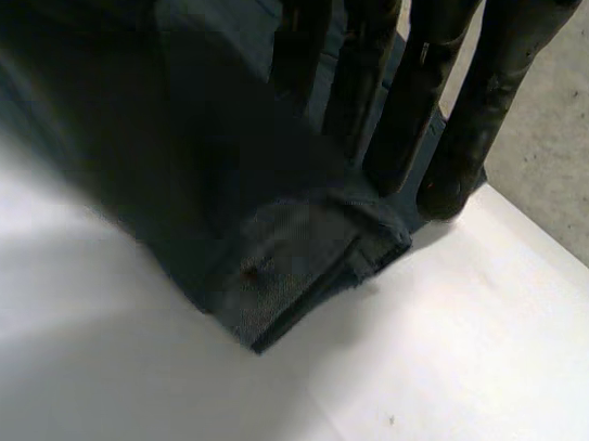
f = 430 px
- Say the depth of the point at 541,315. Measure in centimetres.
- ~28.1 cm
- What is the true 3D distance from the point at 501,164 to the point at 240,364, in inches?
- ~22.4 in
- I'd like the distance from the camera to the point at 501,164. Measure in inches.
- ~23.4 in
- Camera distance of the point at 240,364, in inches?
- ~5.3 in
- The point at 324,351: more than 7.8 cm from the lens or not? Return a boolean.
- True
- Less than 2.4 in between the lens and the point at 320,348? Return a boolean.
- False
